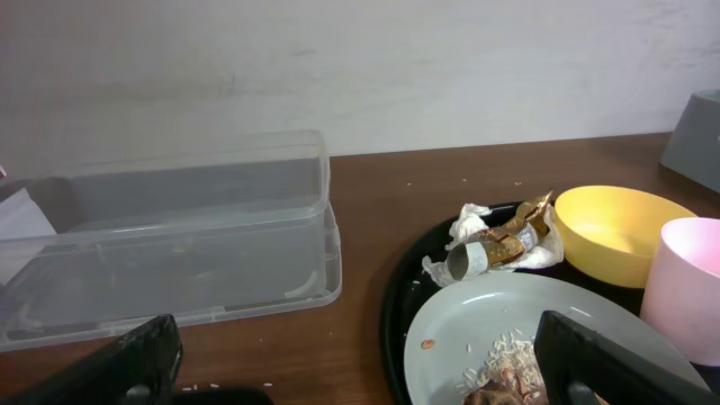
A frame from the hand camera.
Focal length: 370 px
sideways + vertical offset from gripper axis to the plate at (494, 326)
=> right by 10.8 cm, down by 14.5 cm
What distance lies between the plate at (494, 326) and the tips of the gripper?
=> 23.4 cm
